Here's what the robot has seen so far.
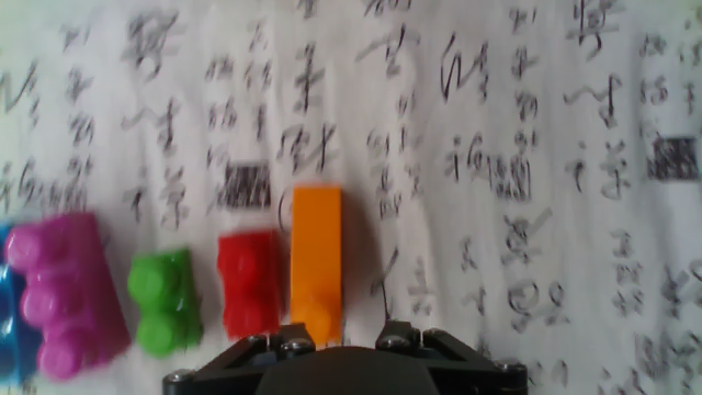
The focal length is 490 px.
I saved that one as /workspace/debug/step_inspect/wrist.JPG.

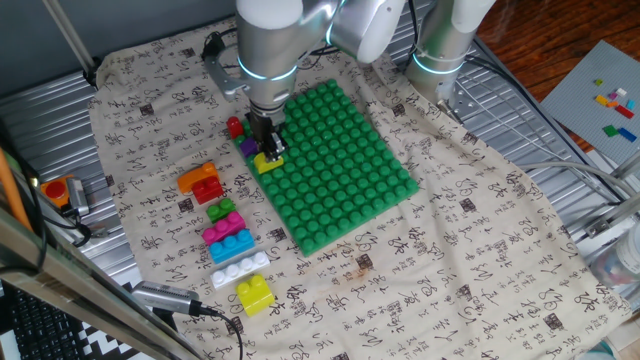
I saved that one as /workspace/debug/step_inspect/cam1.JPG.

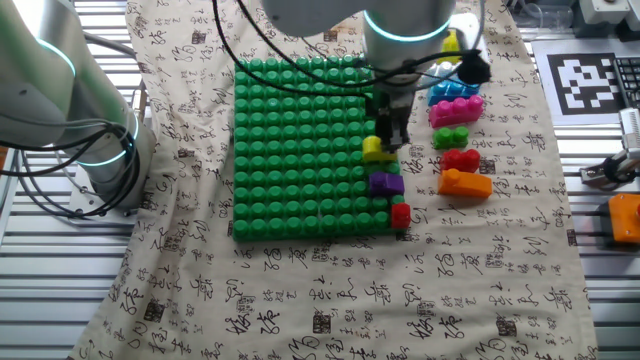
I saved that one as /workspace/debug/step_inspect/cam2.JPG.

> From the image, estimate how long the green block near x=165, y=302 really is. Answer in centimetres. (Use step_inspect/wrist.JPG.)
About 6.1 centimetres.
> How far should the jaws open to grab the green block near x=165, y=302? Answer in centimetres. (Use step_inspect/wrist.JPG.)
About 3.5 centimetres.
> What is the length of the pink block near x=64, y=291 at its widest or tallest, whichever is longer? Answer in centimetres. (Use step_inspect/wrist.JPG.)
About 9.0 centimetres.
